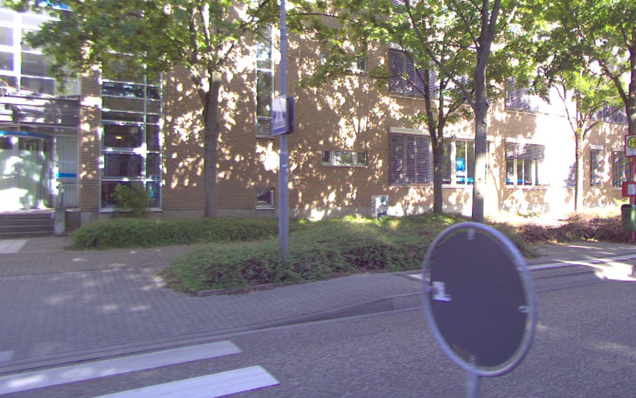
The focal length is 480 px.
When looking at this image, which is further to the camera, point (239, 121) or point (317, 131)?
point (317, 131)

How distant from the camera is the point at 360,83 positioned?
20759 mm

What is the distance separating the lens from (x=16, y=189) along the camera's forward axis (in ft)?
61.5

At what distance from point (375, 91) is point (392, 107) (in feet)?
3.70

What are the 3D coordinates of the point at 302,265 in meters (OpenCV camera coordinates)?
(-0.24, 1.06, 7.98)

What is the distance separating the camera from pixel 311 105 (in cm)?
1970

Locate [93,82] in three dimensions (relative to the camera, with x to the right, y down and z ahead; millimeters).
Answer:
(-7066, -3535, 15778)

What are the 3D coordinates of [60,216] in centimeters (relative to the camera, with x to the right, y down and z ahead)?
(-740, 48, 1464)

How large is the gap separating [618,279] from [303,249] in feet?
18.4

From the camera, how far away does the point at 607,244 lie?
1161cm

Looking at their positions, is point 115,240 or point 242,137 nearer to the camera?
point 115,240

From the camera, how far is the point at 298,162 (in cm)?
1948

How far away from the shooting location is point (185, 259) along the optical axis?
327 inches

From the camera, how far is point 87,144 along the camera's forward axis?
15762 millimetres

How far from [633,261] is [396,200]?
12.8m

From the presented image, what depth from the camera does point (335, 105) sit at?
2023 cm

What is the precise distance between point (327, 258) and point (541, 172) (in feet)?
70.6

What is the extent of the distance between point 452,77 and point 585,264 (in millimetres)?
4756

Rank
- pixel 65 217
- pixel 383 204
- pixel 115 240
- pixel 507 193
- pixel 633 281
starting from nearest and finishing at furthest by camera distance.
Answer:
1. pixel 633 281
2. pixel 115 240
3. pixel 65 217
4. pixel 383 204
5. pixel 507 193

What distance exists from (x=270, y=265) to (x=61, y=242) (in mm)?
7362

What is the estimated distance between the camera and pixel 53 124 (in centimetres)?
2013

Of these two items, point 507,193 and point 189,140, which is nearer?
point 189,140

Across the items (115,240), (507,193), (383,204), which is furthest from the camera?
(507,193)
